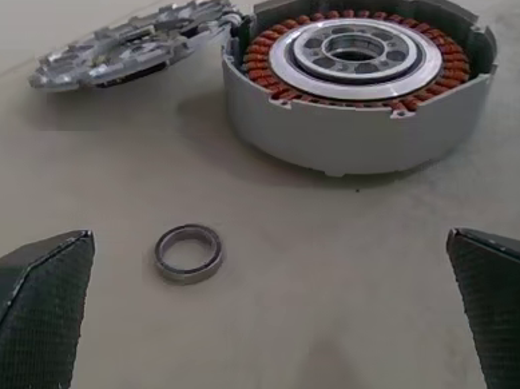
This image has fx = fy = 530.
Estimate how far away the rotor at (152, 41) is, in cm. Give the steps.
Physical span ≈ 8.8 cm
Opposite edges: (31, 84), (238, 11)
Span in the image = sqrt((238 - 31)^2 + (84 - 11)^2) = 219 px
Depth = focal length * physical span / span in the image = 530 * 8.8 / 219 = 21.3 cm
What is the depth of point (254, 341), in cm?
13.3
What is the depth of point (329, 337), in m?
0.132
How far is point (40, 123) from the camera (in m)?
0.212
